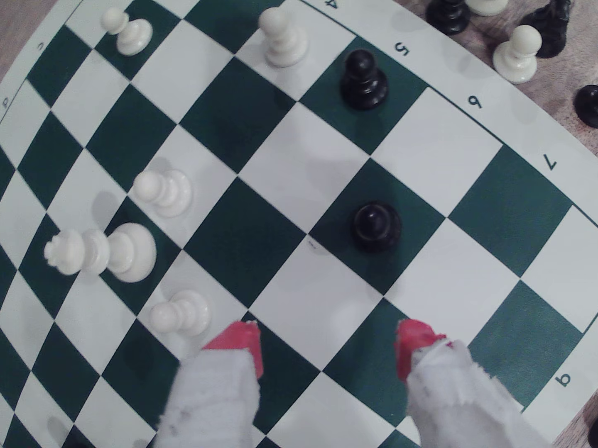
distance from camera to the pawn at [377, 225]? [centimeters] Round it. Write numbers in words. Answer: sixteen centimetres
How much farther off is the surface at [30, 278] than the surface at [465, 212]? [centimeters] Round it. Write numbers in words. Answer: four centimetres
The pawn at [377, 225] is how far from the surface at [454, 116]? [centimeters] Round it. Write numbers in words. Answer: six centimetres
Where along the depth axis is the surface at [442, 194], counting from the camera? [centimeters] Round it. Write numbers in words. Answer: nineteen centimetres
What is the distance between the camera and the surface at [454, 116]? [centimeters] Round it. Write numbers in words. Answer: nineteen centimetres
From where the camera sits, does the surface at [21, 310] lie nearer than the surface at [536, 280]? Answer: no
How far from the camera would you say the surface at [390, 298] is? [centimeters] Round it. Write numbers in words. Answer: nineteen centimetres
